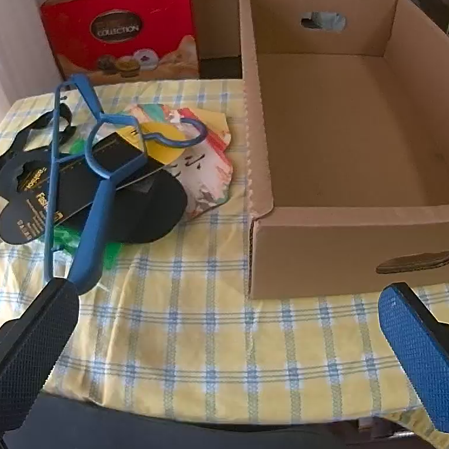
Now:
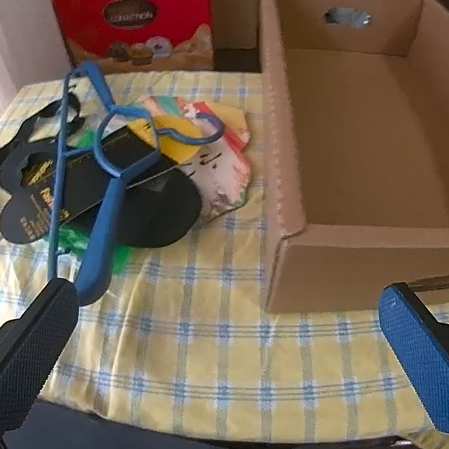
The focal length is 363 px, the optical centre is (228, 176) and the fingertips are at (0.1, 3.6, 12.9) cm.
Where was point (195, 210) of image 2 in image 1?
[180, 207]
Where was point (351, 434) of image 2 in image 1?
[336, 414]
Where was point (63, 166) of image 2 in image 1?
[56, 172]
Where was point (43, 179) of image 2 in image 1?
[37, 185]
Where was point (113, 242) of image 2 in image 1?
[104, 238]
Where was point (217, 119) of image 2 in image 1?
[200, 123]
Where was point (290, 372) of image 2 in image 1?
[274, 355]
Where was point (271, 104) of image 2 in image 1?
[245, 103]
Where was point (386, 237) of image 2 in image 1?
[351, 217]
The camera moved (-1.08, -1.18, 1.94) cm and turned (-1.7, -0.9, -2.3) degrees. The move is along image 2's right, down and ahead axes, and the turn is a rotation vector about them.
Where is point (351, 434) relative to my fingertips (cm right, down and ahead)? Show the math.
Match in image 1: (336, 414)
Lens distortion: too large to triangulate
Estimated depth ≈ 19.0 cm
Right of the camera ≈ 8.3 cm
Down from the camera ≈ 17.4 cm
From the fingertips = (right, down, depth) - fingertips = (8.3, 17.4, 19.0) - (0.1, 3.6, 12.9) = (8.2, 13.8, 6.1) cm
Is that point where the fingertips would close? no
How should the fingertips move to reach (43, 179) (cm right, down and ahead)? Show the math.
Match in image 1: (37, 185)
Lens distortion: too large to triangulate
Estimated depth ≈ 31.4 cm
Right of the camera ≈ -17.7 cm
Down from the camera ≈ 0.2 cm
From the fingertips = (right, down, depth) - fingertips = (-17.7, 0.2, 31.4) - (0.1, 3.6, 12.9) = (-17.8, -3.4, 18.5) cm
Is that point where the fingertips would close? no
